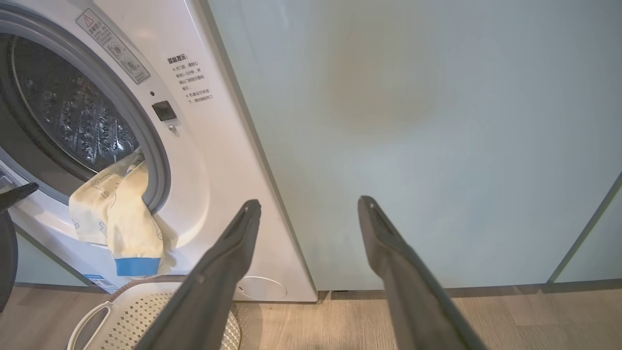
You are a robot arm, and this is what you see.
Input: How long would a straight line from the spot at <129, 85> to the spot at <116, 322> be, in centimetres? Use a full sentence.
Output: The real-world distance between the spot at <129, 85> and the spot at <116, 322> is approximately 53.4 cm.
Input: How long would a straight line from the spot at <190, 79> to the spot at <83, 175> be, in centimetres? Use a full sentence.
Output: The real-world distance between the spot at <190, 79> and the spot at <83, 175> is approximately 41.4 cm.
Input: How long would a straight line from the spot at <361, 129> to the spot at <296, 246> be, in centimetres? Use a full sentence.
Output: The real-world distance between the spot at <361, 129> and the spot at <296, 246> is approximately 24.1 cm.
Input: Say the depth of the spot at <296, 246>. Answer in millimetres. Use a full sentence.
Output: From the viewpoint of this photo, the spot at <296, 246> is 404 mm away.
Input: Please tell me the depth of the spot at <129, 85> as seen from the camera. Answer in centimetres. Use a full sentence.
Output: The distance between the lens and the spot at <129, 85> is 26.6 cm.
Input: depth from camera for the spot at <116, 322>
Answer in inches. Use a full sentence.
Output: The spot at <116, 322> has a depth from the camera of 19.5 in.
